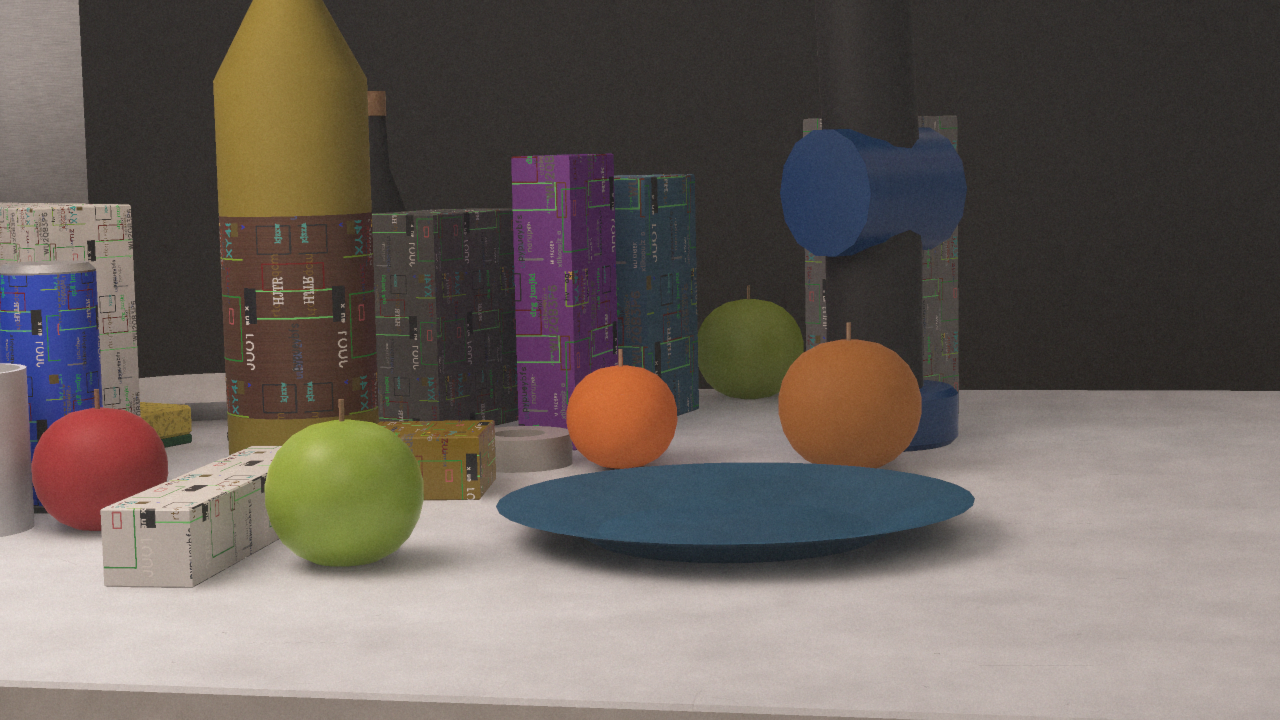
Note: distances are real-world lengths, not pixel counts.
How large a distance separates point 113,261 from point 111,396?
80mm

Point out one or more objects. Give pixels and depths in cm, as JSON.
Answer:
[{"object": "box", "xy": [189, 524], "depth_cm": 93.5}]

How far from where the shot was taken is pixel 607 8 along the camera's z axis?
1.768 meters

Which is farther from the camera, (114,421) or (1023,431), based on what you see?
(1023,431)

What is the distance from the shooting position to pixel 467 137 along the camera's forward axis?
1.805m

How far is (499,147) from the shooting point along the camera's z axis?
1.800 metres

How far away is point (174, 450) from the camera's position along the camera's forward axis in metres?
1.369

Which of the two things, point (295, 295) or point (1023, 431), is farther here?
point (1023, 431)

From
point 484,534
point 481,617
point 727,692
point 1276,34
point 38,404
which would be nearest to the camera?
point 727,692

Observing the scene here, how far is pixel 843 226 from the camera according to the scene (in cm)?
128.7

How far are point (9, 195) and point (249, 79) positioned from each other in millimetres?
2508

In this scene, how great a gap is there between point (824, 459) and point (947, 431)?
0.136 meters

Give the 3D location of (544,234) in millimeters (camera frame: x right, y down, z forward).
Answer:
(-60, -78, 1321)

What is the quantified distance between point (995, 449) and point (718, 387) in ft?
1.006

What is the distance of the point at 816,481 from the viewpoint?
1.116 meters

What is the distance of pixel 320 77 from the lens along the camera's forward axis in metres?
1.187

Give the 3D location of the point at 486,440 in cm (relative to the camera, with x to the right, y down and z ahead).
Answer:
(-8.6, 4.5, 118.1)

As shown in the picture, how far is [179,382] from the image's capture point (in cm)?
164.3
